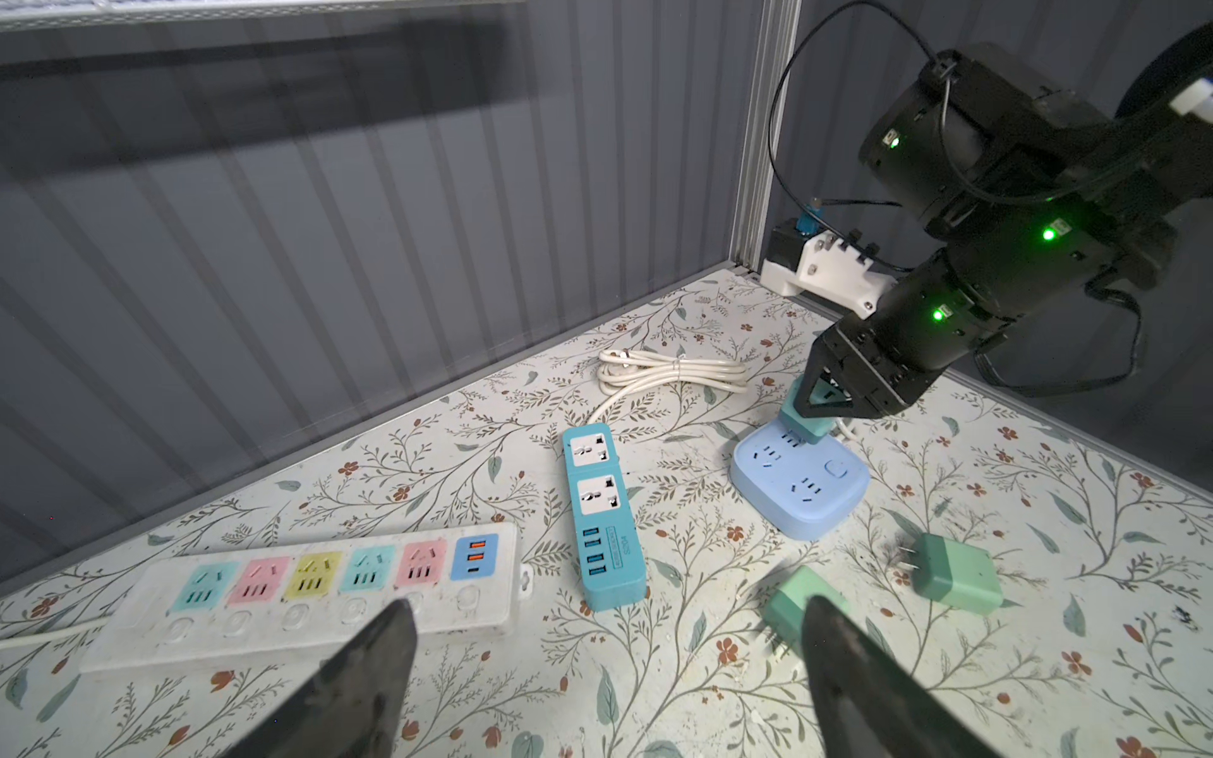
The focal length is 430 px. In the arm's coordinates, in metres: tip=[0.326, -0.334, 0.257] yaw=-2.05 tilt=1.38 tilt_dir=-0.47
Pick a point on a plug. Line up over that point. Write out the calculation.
Plug: at (804, 424)
Where the gripper would land: below the picture
Offset right in the picture ~ 0.166 m
Offset up in the picture ~ 0.227 m
Picture right, in the arm's axes = (cos(yaw), sin(yaw)) = (cos(-2.05), sin(-2.05)) = (-0.461, -0.887)
Picture up, in the arm's axes = (-sin(yaw), cos(yaw)) = (0.887, -0.461)
Move = offset right * picture right + offset up * picture up = 0.166 * (-0.461, -0.887) + 0.227 * (0.887, -0.461) = (0.125, -0.252) m
Target = tip + move = (0.326, -0.334) + (0.125, -0.252) = (0.451, -0.586) m
Length of the move = sqrt(0.125**2 + (-0.252)**2) = 0.281 m
Lined up before moving (within 0.02 m)? 0.281 >= 0.02, so no
